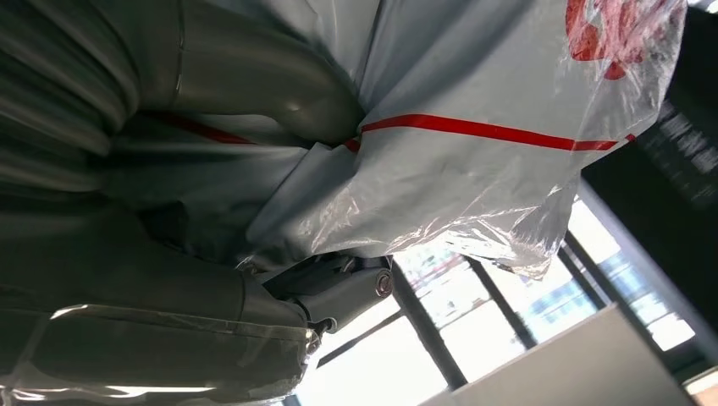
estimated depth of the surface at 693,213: 271 mm
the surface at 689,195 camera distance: 273 mm
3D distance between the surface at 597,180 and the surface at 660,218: 51 mm
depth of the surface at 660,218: 277 mm
